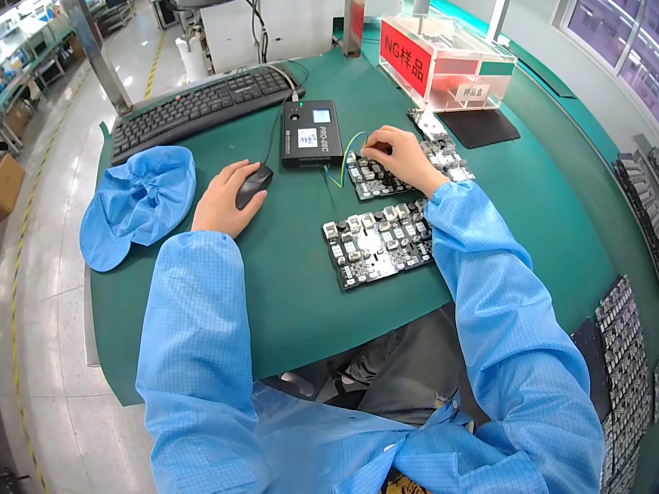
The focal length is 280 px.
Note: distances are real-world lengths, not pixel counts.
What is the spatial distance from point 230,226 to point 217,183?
0.223 ft

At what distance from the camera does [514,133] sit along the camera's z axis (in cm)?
55.1

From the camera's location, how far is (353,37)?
1.884 feet

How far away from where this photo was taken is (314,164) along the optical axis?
445mm

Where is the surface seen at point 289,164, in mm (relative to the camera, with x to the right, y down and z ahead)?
(-63, -134, 438)

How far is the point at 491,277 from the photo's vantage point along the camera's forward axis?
1.048ft

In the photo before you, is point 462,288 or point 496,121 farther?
point 496,121

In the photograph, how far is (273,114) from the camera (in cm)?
48.9

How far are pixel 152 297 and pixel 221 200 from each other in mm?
161

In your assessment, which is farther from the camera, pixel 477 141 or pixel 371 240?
pixel 477 141

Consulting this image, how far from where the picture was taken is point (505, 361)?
25.9 centimetres

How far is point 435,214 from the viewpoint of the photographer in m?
0.36

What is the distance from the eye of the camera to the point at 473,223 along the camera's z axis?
0.34 meters

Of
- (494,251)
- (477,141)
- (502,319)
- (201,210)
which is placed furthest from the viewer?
(477,141)

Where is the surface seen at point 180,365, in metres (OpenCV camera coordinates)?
(-0.167, 0.137, 0.265)

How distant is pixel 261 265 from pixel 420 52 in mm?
517

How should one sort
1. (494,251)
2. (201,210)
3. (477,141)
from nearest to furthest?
(494,251) < (201,210) < (477,141)

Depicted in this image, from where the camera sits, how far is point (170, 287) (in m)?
0.30

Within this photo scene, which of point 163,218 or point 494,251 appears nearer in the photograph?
point 494,251

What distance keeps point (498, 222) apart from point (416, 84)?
367mm

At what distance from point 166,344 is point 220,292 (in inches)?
3.69

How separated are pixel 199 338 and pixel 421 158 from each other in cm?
37.9

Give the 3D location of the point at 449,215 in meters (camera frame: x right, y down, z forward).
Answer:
(0.158, -0.040, 0.341)
